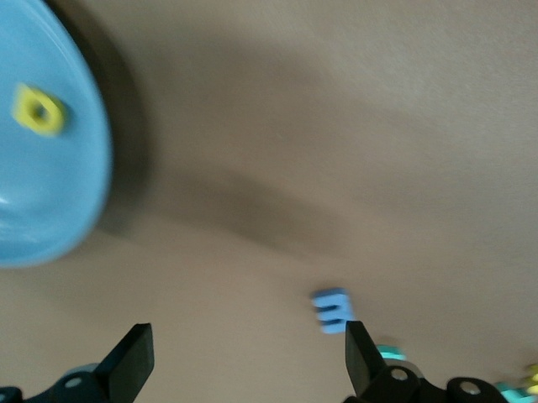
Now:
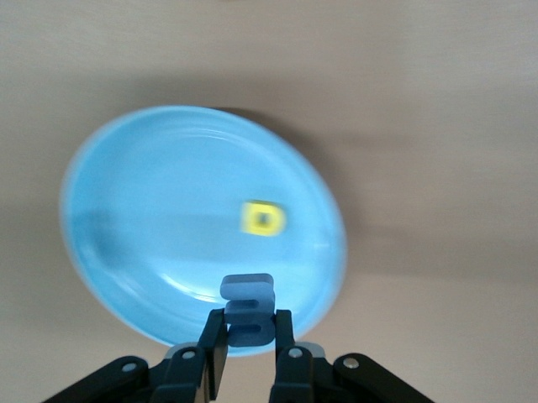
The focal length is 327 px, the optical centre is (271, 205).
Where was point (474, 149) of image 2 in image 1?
[275, 109]
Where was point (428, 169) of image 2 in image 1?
[227, 115]
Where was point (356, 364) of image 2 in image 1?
on the gripper
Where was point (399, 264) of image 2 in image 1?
[186, 212]
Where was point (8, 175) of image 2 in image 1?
out of view
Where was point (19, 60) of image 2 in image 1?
out of view
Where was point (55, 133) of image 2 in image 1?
out of view
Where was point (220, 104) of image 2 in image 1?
out of view
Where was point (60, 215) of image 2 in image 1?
out of view
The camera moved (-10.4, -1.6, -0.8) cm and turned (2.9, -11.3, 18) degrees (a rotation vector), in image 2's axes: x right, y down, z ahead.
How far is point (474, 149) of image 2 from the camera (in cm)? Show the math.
Same point in image 1: (275, 109)
Lens distortion: small
With the camera's turn undone = (275, 109) rotated by (-2.9, 11.3, -18) degrees = (311, 119)
Shift in x = 311 - 474 = -163 px
Pixels from centre = 311 - 271 = 40 px
Depth = (focal length × move right - pixels from centre × move ahead) / shift = (327 × (-10.4) - 40 × (-0.8)) / (-163) = (-3400.8 - (-32)) / (-163) = -3368.8 / (-163) = 20.7 cm
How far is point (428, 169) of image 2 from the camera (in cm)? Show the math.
Same point in image 1: (227, 115)
Lens distortion: small
With the camera's turn undone = (227, 115) rotated by (-2.9, 11.3, -18) degrees = (268, 141)
Shift in x = 268 - 428 = -160 px
Pixels from centre = 268 - 271 = -3 px
Depth = (focal length × move right - pixels from centre × move ahead) / shift = (327 × (-10.4) - (-3) × (-0.8)) / (-160) = (-3400.8 - 2.4) / (-160) = -3403.2 / (-160) = 21.3 cm
